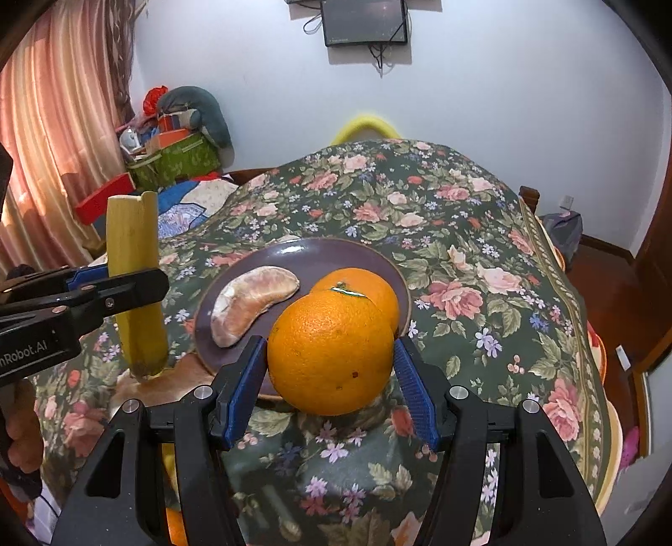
between the dark purple plate and the orange at [330, 344] which is further from camera dark purple plate
Not the length, the width: how wide is the orange at [330, 344] (cm)? 5.5
what is distance between the dark purple plate at [309, 258] and the orange at [330, 344]
Answer in cm. 18.7
